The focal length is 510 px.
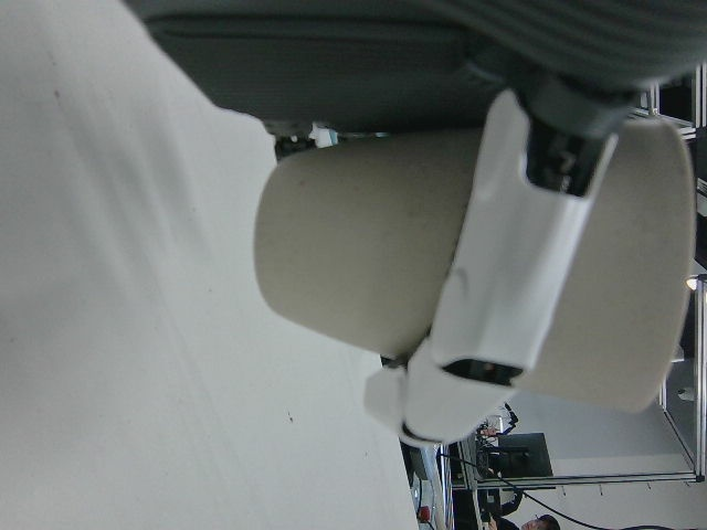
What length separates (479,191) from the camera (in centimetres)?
12.5

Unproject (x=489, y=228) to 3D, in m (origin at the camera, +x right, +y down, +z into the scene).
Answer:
(0.032, -0.008, 0.123)

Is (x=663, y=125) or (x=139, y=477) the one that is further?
(x=139, y=477)

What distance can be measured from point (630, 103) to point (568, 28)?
24mm

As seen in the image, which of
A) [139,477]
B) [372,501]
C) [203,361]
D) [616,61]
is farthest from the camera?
[372,501]

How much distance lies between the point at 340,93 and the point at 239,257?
10.09 inches

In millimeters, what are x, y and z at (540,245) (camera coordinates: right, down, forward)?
(43, -4, 119)

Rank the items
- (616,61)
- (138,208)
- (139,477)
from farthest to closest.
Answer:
(138,208) > (139,477) > (616,61)

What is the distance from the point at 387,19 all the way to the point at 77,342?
18.9 centimetres

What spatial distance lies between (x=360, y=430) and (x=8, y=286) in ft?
1.56

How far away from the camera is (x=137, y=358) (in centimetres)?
25.6

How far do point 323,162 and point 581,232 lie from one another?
3.05 inches

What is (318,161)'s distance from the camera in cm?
16.1

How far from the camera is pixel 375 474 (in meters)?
0.64

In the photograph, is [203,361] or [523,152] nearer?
[523,152]

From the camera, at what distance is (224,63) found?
0.13 metres

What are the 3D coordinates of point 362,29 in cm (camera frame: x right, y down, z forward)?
(0.2, -5.3, 11.5)

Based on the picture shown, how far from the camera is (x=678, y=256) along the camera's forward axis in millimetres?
132

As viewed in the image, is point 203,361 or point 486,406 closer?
point 486,406

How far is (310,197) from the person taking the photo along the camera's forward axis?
156 millimetres

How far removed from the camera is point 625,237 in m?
0.13

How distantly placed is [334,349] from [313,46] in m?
0.46

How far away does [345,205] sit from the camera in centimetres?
15.0
